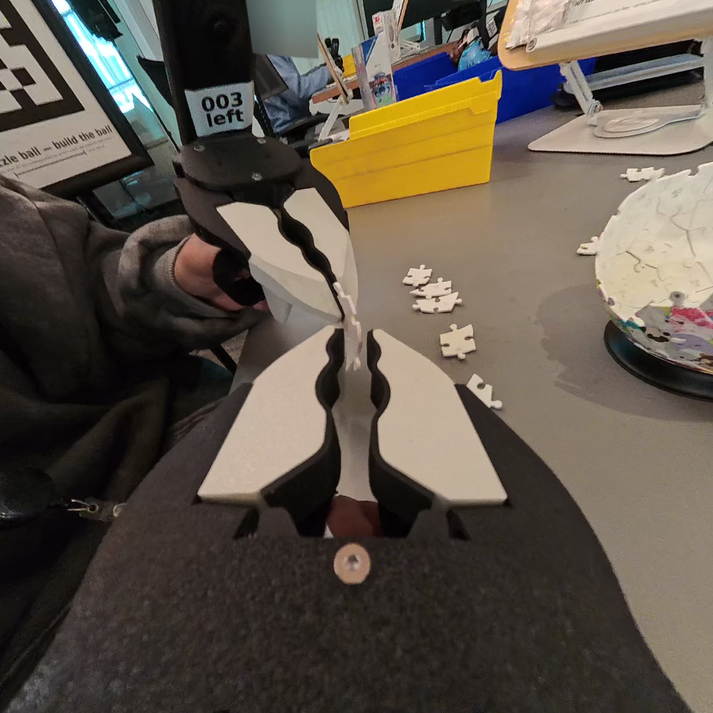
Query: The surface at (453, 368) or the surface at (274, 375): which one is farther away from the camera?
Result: The surface at (453, 368).
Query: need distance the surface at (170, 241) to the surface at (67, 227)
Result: 14.2 cm.
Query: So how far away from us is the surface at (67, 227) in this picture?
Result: 31.2 cm.
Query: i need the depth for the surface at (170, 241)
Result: 27.2 cm.
